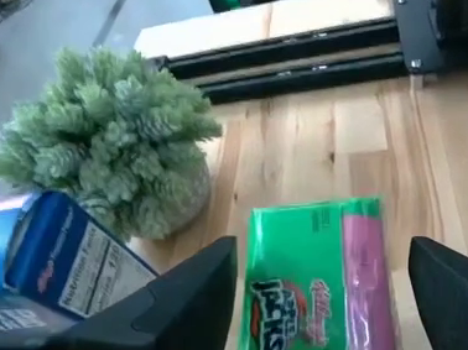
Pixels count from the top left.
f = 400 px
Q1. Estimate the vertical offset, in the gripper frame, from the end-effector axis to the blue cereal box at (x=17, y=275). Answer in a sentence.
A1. For the arm to point straight at the blue cereal box at (x=17, y=275), its up/down shift in the gripper's own frame is 0.7 inches down.

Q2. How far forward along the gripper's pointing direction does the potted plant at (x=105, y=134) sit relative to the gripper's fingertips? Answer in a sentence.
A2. The approach depth from the fingertips to the potted plant at (x=105, y=134) is about 5.8 inches.

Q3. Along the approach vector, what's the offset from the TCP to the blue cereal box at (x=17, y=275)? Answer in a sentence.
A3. Depth-wise, along the approach, the blue cereal box at (x=17, y=275) lies in front of the fingers by 0.7 inches.

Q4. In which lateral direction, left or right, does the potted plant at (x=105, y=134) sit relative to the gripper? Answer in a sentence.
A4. Relative to my fingers, the potted plant at (x=105, y=134) is on my left.

